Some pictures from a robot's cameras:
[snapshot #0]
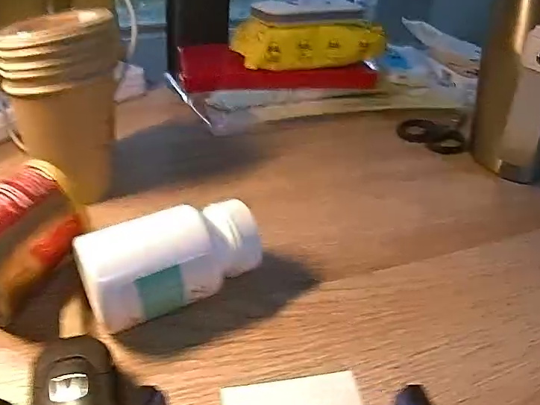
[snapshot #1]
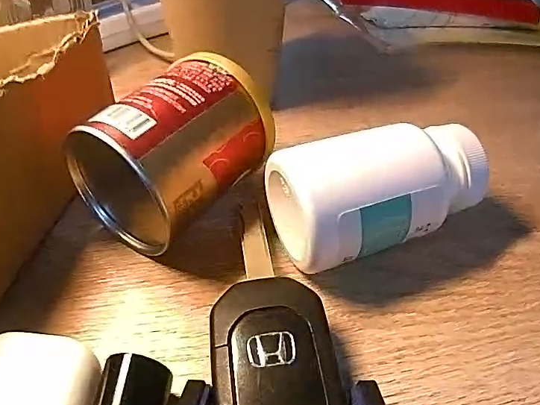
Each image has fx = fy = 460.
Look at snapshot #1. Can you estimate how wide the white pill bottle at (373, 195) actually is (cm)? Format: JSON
{"answer_cm": 4.0}

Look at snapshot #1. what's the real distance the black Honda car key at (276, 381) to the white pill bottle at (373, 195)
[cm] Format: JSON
{"answer_cm": 6.2}

